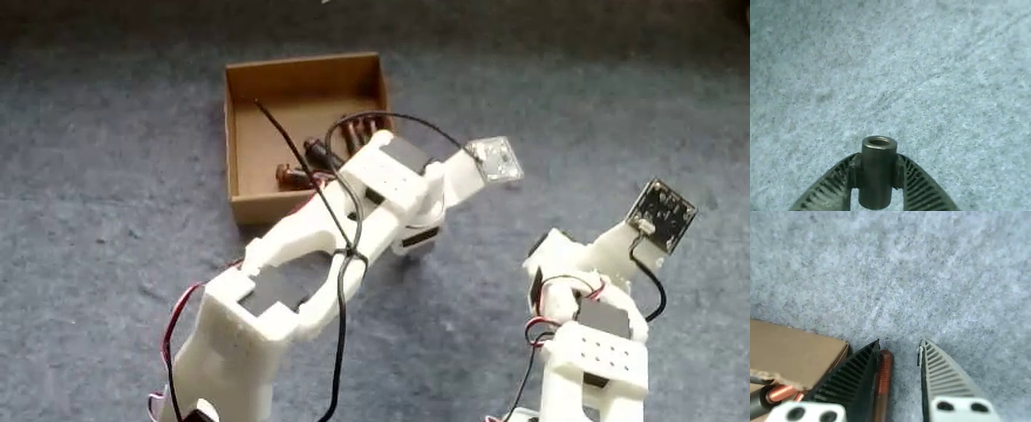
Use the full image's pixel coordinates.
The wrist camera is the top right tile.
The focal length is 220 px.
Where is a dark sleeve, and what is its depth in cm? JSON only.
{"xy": [877, 171], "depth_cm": 11.1}
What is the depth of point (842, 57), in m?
0.20
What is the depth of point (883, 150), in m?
0.11
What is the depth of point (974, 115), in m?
0.16
